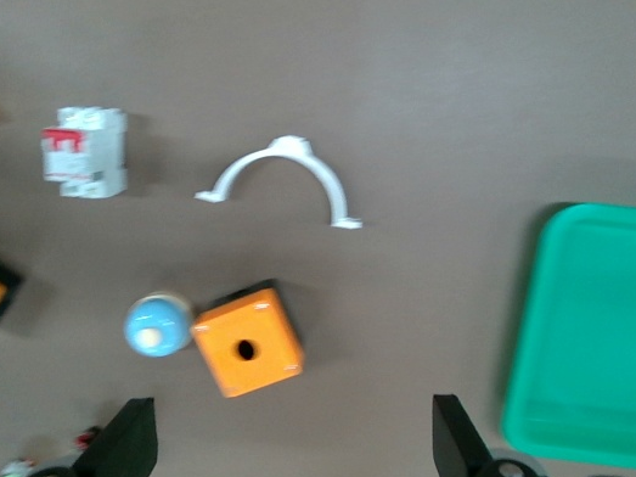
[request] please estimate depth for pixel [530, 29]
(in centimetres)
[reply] 41 cm
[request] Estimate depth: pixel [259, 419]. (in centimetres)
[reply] 52 cm
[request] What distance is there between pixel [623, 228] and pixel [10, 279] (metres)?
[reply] 0.61 m
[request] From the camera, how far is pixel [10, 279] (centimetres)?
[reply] 48 cm
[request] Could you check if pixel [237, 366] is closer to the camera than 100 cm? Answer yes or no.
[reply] yes
